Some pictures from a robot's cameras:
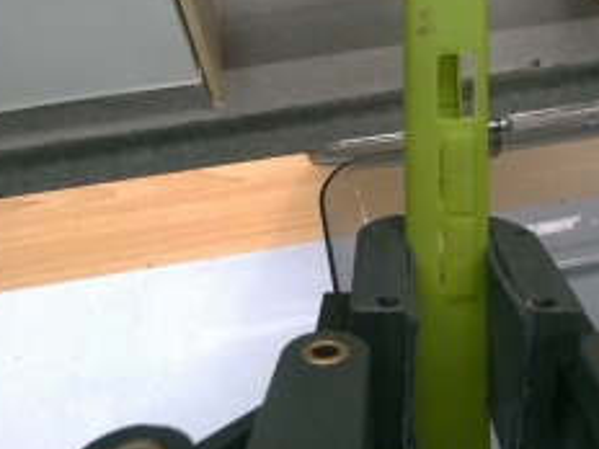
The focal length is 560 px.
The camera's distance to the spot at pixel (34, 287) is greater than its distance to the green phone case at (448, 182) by 9.2 inches.
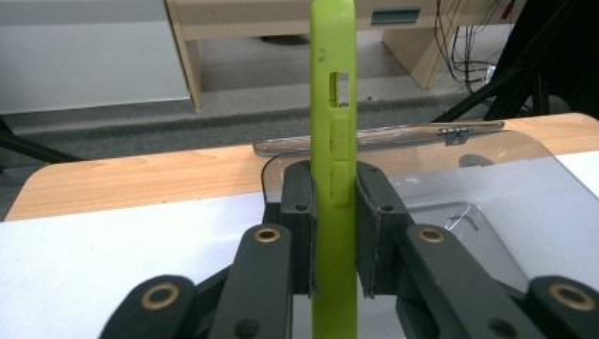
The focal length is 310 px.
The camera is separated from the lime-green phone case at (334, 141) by 3.7 inches.
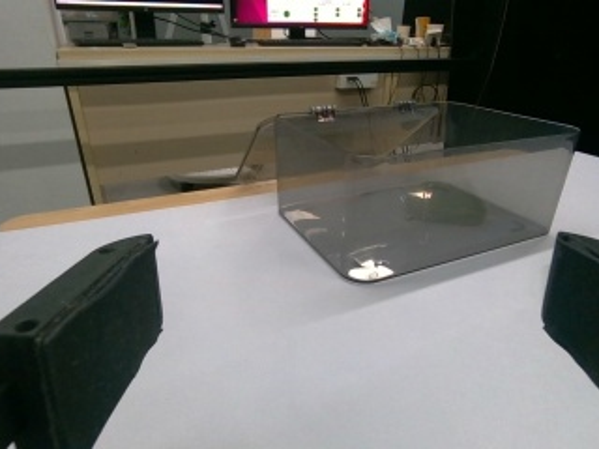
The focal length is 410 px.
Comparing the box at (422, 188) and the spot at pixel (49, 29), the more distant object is the spot at pixel (49, 29).
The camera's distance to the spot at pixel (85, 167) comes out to 52.4 inches.
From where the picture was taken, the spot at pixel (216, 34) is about 74.3 inches away.
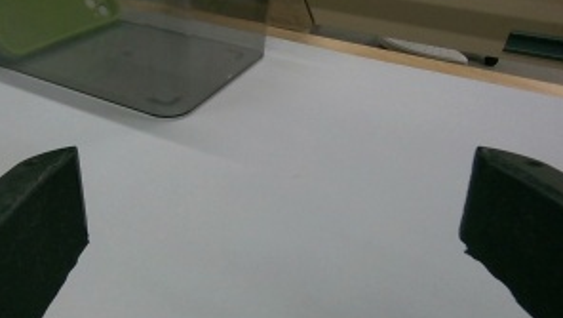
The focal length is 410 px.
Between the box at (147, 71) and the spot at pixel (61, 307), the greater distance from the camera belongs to the box at (147, 71).
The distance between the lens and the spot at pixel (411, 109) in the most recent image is 13.2 inches.
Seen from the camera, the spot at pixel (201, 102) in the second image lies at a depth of 57.9 inches.
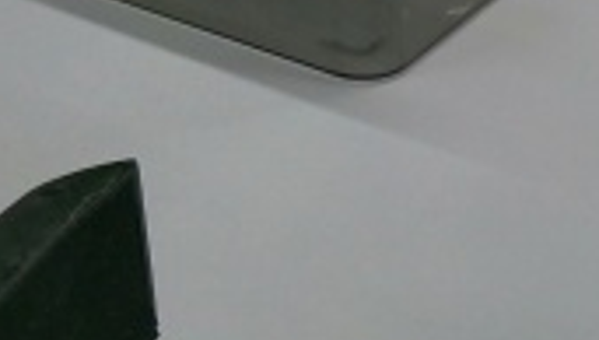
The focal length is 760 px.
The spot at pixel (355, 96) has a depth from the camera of 11.1 inches.
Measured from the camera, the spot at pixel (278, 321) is 7.8 inches away.
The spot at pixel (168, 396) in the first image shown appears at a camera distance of 10.6 inches.
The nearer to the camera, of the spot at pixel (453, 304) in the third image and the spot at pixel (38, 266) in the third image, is the spot at pixel (453, 304) in the third image.
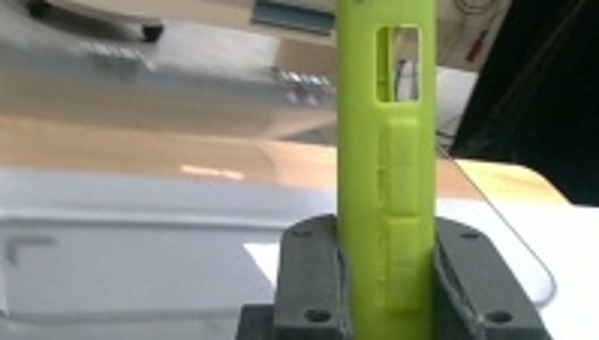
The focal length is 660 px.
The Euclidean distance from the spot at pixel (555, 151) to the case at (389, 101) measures 62.0 inches.
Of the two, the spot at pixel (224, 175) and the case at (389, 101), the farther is the spot at pixel (224, 175).
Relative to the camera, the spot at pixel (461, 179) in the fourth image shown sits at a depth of 10.4 inches.
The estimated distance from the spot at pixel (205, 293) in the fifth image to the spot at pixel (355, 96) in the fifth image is 4.1 inches.
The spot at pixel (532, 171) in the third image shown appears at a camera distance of 12.9 inches.
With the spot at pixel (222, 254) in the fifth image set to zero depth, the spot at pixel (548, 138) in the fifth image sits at 1.4 inches.
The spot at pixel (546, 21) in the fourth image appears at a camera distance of 48.6 inches.
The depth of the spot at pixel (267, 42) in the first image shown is 65.1 inches.
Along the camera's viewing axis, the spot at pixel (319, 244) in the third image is 13.2 inches out.
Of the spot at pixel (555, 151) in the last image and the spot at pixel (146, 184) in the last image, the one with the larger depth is the spot at pixel (555, 151) in the last image.
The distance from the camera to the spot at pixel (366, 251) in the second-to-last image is 8.5 inches.
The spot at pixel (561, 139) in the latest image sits 60.3 inches from the camera.
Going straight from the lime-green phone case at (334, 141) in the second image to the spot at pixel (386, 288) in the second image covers 1.7 inches.
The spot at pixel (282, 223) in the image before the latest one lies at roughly 9.0 inches from the camera.
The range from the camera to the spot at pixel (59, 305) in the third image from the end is 6.4 inches.
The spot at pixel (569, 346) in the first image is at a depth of 2.8 inches.
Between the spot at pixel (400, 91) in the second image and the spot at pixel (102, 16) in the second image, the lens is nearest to the spot at pixel (102, 16) in the second image.
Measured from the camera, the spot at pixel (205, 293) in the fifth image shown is 8.2 inches away.
